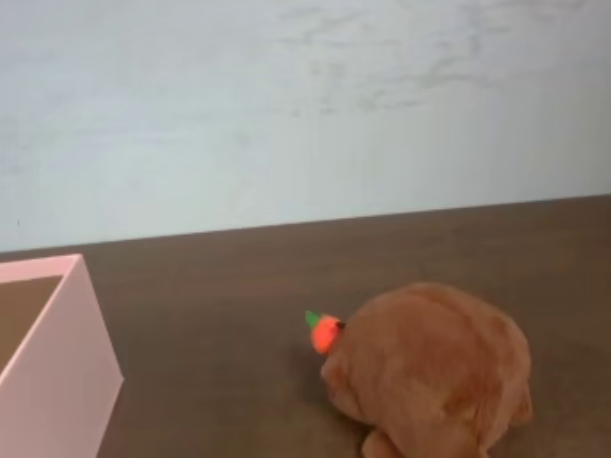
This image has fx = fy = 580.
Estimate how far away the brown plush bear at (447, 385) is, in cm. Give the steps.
Real span ≈ 10.0 cm
Edge pixels: (348, 413), (530, 362)
Apparent span = √((530 − 348)² + (413 − 362)²) = 189 px
Distance from the camera = focal length × real span ÷ apparent span = 580 × 10.0 ÷ 189 = 30.7 cm
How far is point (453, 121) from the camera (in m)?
0.571
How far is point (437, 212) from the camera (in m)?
0.607
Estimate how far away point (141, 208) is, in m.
0.640
